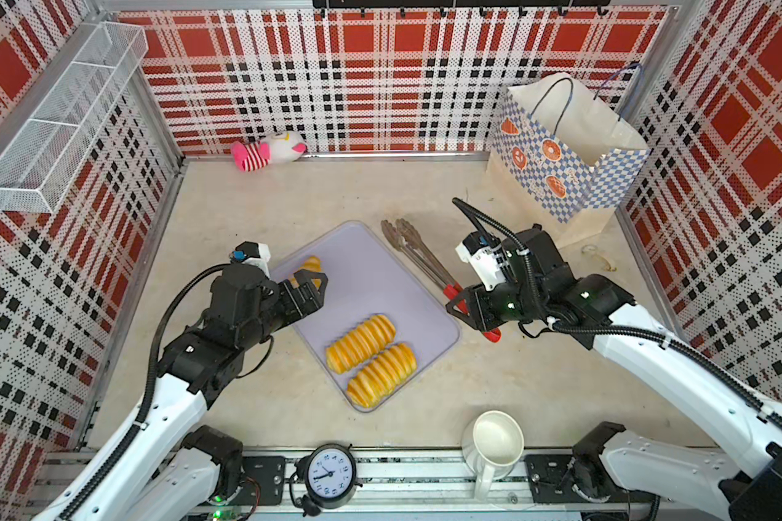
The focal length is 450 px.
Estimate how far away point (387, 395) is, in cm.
82.0
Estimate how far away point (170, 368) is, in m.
0.531
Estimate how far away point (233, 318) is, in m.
0.578
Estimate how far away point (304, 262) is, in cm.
100.5
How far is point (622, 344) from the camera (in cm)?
50.3
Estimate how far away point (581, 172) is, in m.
0.865
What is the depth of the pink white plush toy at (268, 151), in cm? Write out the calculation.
Opposite edges: (232, 159), (305, 143)
True size ≈ 18.7 cm
Size in pixels = sqrt((305 - 232)^2 + (159 - 143)^2) = 75 px
Distance from the camera = focal length * true size / size in pixels = 450 * 18.7 / 75 = 112.2 cm
